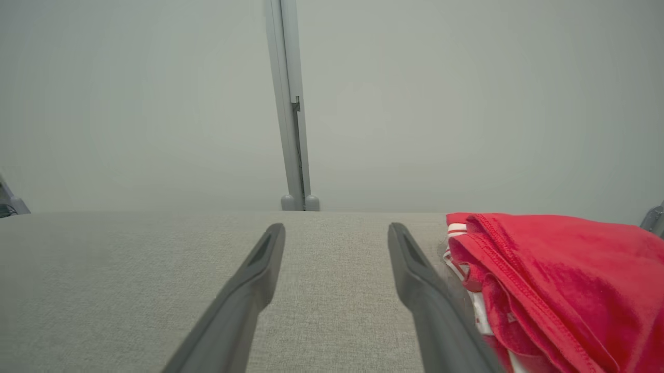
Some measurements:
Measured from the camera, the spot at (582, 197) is 65.1 cm away.
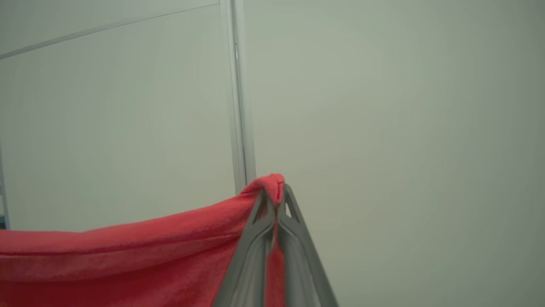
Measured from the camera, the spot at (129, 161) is 71.0 cm away.
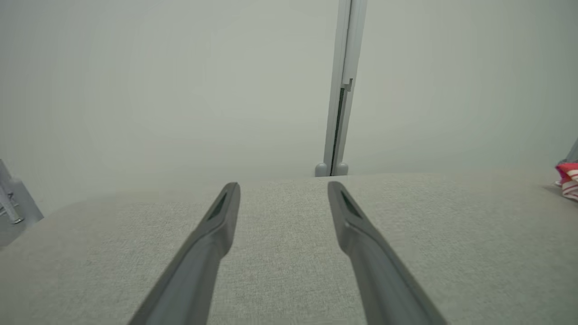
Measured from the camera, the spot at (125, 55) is 53.1 cm away.
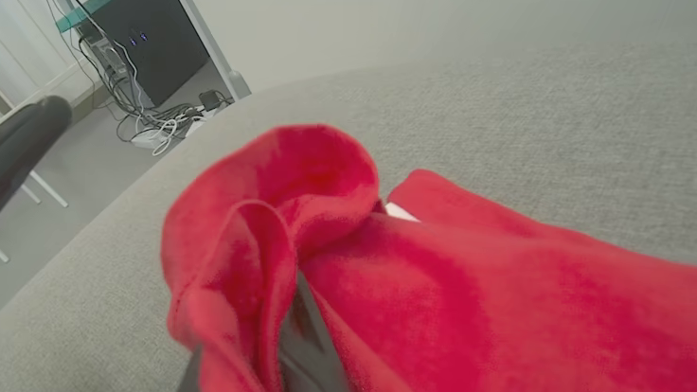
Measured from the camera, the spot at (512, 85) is 31.2 cm away.
